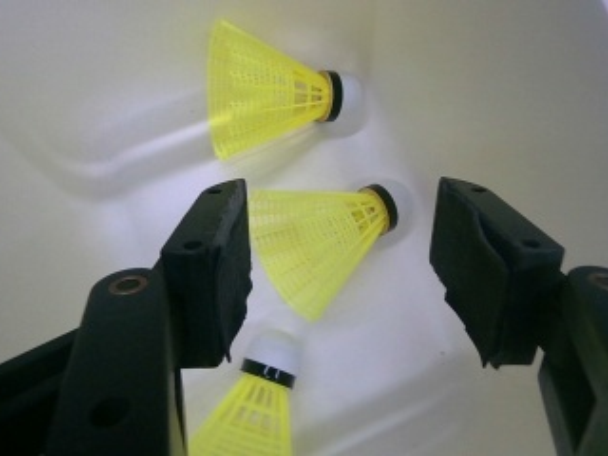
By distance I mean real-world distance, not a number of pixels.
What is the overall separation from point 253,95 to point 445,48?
3.23 inches

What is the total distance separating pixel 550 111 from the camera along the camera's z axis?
0.116 m

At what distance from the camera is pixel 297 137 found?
23.4cm

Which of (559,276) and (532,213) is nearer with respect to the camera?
(559,276)

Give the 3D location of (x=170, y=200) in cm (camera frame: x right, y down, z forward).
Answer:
(-7.3, -1.5, 22.6)

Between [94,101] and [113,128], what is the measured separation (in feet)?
0.057

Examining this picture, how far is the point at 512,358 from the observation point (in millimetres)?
83

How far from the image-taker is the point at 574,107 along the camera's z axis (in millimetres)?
108

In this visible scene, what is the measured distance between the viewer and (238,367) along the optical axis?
212 millimetres

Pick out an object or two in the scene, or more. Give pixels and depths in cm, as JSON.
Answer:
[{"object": "bin wall", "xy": [500, 105], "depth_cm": 13.6}]

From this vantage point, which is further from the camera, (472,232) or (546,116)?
(546,116)

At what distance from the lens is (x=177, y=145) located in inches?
9.02

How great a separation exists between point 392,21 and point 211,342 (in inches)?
6.32

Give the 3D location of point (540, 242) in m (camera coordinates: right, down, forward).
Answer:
(0.045, 0.003, 0.078)

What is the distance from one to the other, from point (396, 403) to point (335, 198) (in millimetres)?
115

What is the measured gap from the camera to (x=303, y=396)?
21.4cm

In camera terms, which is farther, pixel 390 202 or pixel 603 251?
pixel 390 202

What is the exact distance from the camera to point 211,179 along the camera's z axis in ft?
0.750
